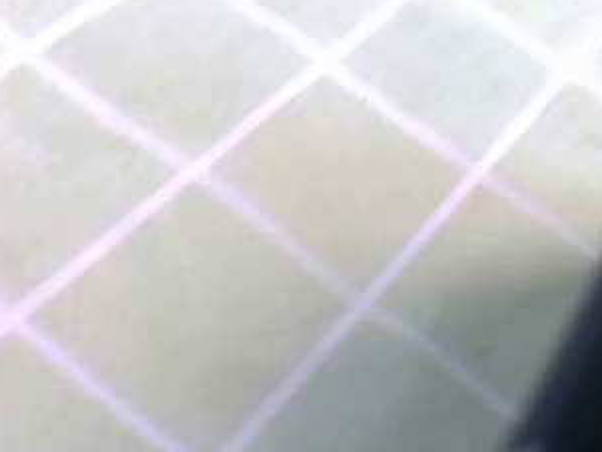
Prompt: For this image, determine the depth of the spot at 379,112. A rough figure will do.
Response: 10 in.

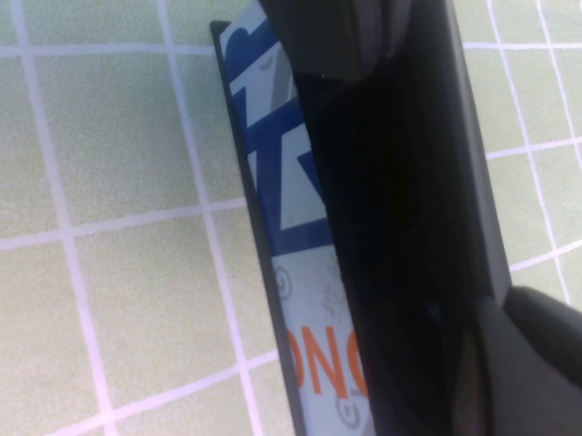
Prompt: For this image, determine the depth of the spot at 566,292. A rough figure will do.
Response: 10 in.

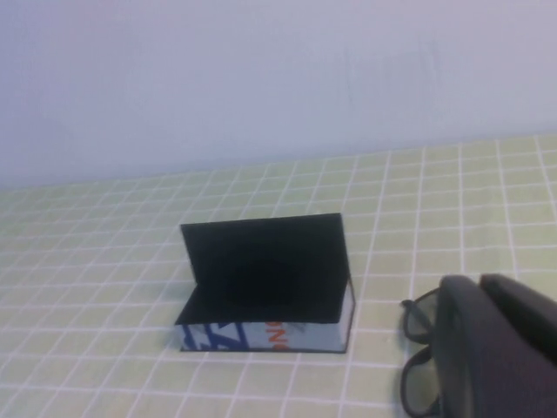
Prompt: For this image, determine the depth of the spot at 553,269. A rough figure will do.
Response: 20 in.

